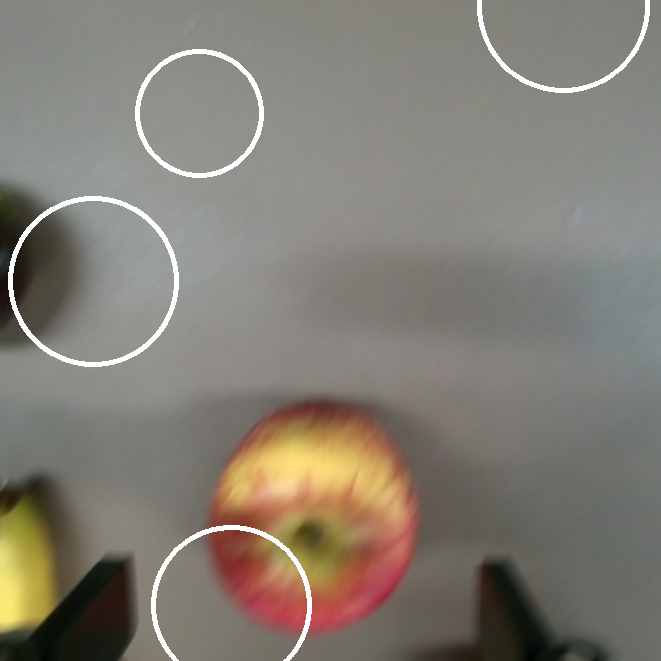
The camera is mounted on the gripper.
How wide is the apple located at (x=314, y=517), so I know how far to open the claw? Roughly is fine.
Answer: 7 cm
